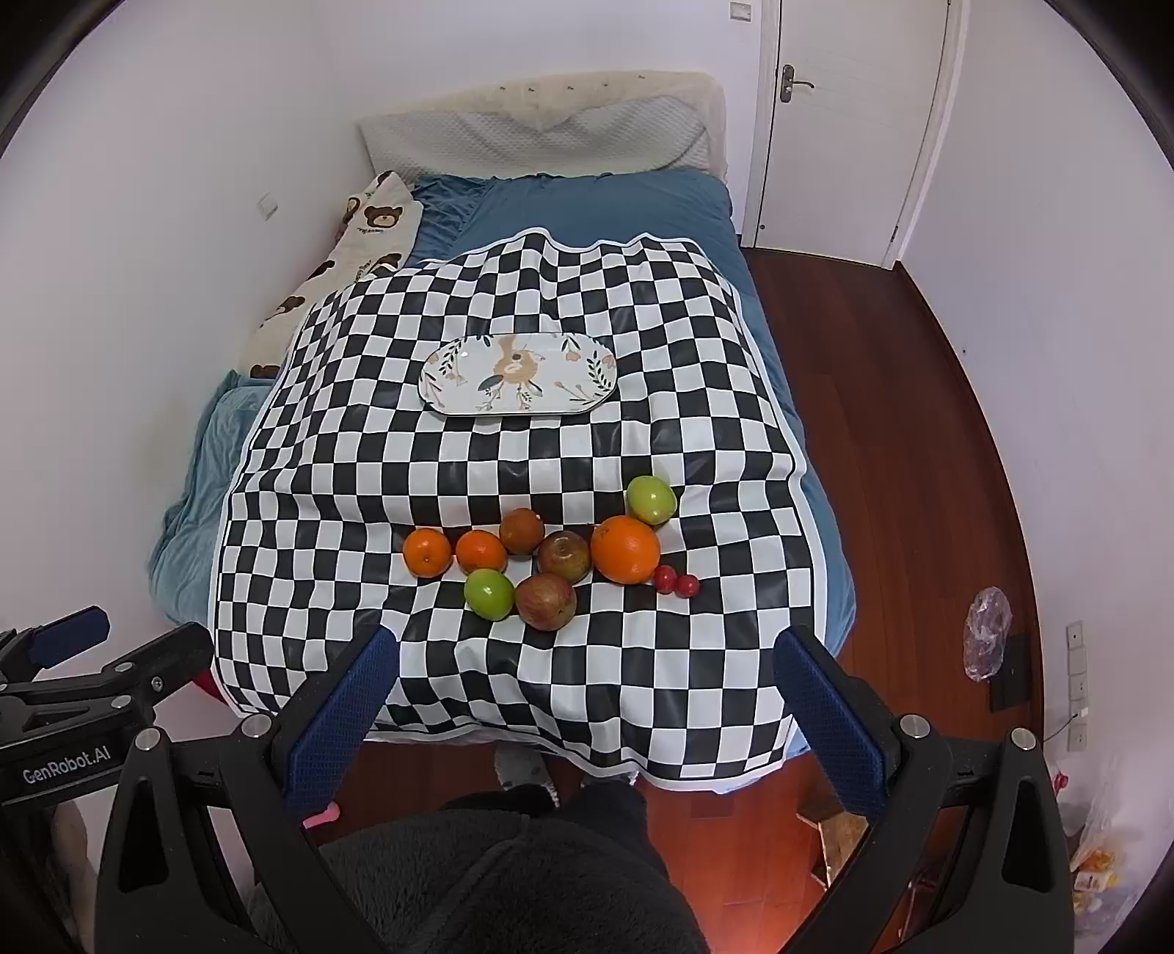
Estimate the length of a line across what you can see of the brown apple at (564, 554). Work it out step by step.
Actual size ~ 6.4 cm
Edges: (539, 545), (591, 564)
Apparent size = sqrt((591 - 539)**2 + (564 - 545)**2) = 55 px
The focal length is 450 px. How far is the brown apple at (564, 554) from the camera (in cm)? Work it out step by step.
Distance from the camera = focal length * actual size / apparent size = 450 * 6.4 / 55 = 52.4 cm
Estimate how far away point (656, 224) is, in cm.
132.0
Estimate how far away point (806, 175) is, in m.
1.53
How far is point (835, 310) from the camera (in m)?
1.73
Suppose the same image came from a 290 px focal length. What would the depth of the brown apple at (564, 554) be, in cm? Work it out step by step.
Distance from the camera = focal length * actual size / apparent size = 290 * 6.4 / 55 = 33.7 cm
